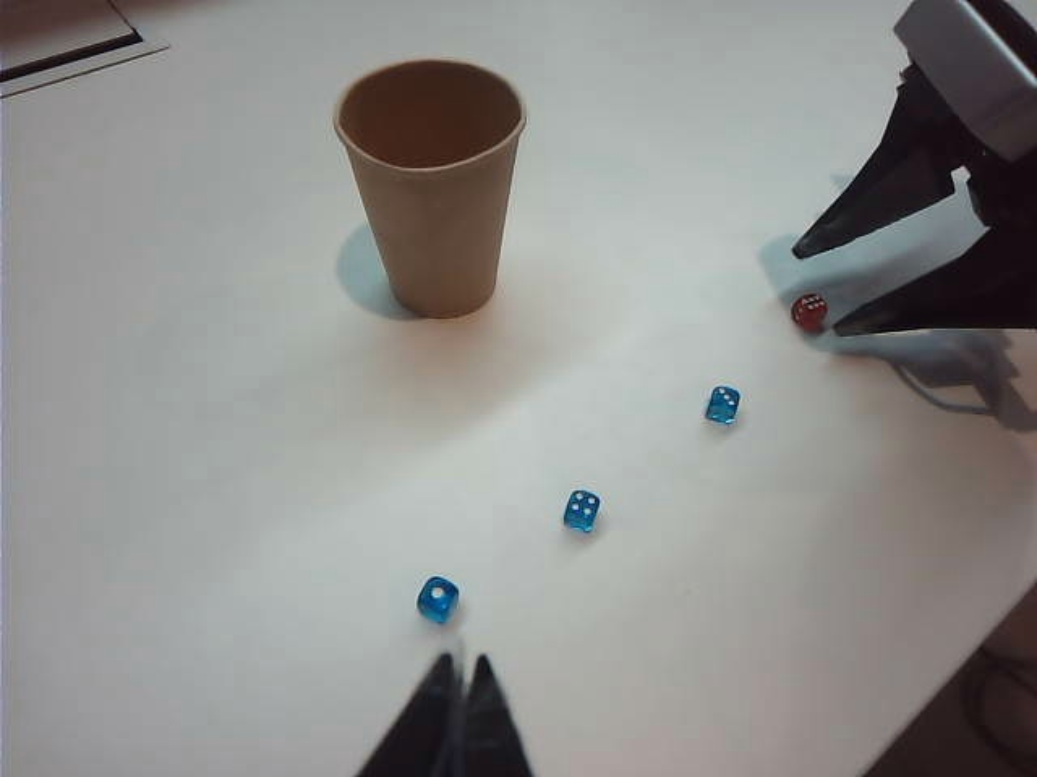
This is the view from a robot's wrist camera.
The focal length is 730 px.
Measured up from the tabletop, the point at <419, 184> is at 3.4 in.
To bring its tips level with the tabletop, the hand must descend 6.3 in.
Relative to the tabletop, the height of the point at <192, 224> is 0.0 in.
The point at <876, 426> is 0.0 in above the tabletop.
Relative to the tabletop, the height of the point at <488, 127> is 2.8 in.
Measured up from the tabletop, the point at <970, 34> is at 5.7 in.
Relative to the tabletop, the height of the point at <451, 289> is 0.8 in.
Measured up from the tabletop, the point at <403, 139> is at 2.5 in.
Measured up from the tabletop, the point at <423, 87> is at 3.3 in.
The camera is 10.2 in above the tabletop.
